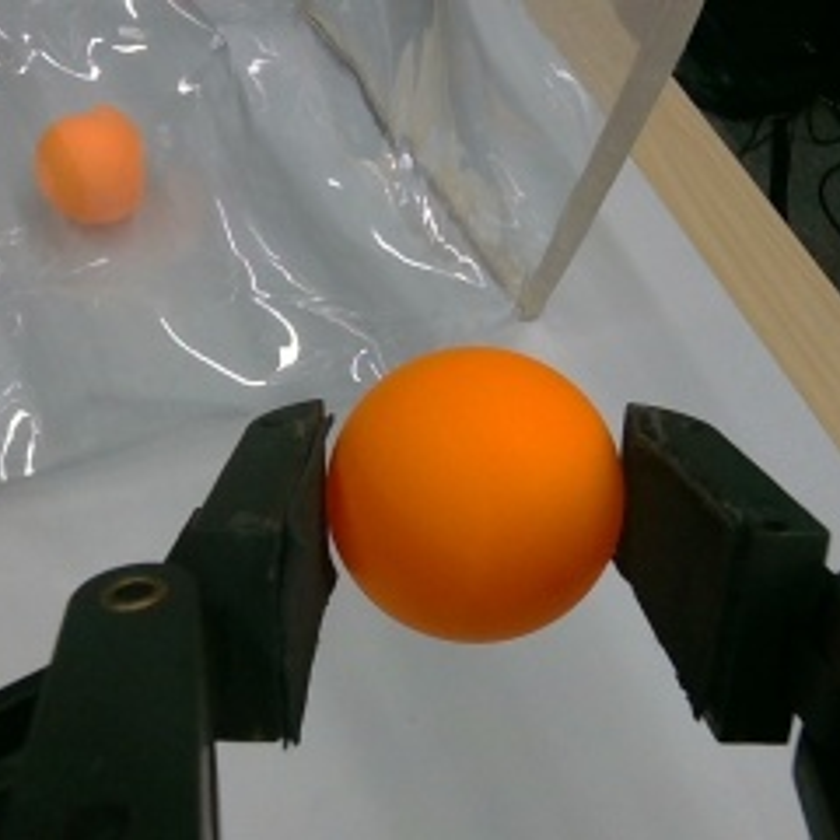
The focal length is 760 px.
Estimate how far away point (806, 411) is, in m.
0.353
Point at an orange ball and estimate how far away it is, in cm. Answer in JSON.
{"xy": [89, 148], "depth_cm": 27.8}
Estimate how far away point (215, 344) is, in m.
0.292
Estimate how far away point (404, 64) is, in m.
0.386
